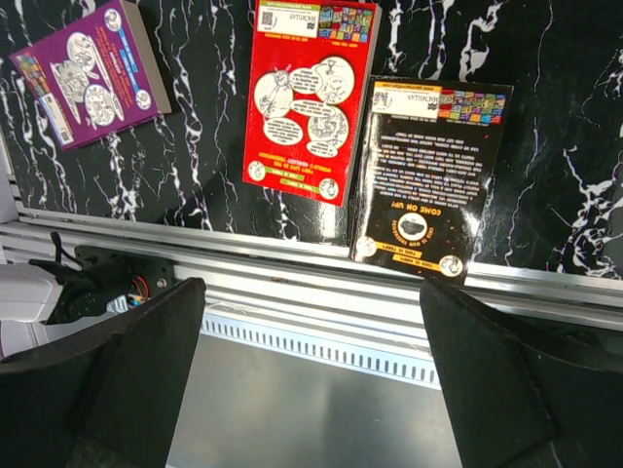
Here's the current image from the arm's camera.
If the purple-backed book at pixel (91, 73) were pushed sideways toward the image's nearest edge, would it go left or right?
Left.
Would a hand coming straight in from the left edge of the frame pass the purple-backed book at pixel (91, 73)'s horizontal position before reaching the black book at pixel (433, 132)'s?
Yes.
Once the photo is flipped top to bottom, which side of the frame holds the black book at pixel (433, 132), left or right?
Right.
